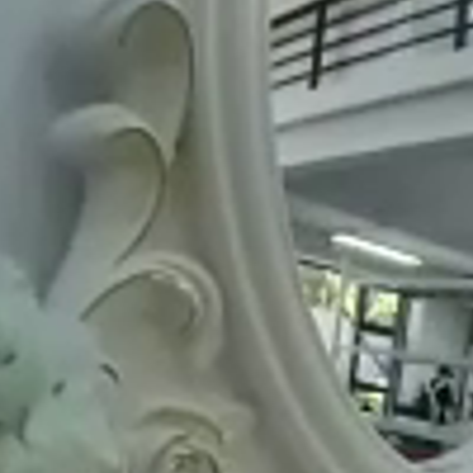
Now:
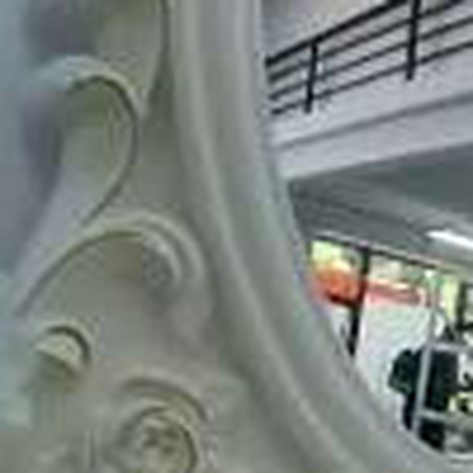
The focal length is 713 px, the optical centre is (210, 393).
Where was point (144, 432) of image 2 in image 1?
[173, 459]
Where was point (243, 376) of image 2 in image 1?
[250, 402]
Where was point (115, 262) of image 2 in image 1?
[142, 301]
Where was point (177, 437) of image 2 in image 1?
[201, 462]
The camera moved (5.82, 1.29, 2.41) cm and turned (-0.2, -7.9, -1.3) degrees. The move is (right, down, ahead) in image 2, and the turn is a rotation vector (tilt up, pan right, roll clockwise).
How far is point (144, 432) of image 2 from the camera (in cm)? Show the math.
In image 1: (173, 459)
Lens distortion: small
Without the rotation = (173, 459) rotated by (0.2, 7.9, 1.3) degrees = (270, 457)
Disparity in x = 270 − 144 = 126 px
Pixels from centre = 270 − 210 = 60 px
Depth = (focal length × move right − pixels from centre × move ahead) ÷ disparity = (713 × 5.82 − 60 × 2.41) ÷ 126 = (4149.66 − 144.6) ÷ 126 = 4005.06 ÷ 126 = 31.8 cm
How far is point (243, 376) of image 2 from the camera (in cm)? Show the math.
In image 1: (250, 402)
Lens distortion: small
Without the rotation = (250, 402) rotated by (0.2, 7.9, 1.3) degrees = (350, 402)
Disparity in x = 350 − 243 = 107 px
Pixels from centre = 350 − 210 = 140 px
Depth = (focal length × move right − pixels from centre × move ahead) ÷ disparity = (713 × 5.82 − 140 × 2.41) ÷ 107 = (4149.66 − 337.4) ÷ 107 = 3812.26 ÷ 107 = 35.6 cm
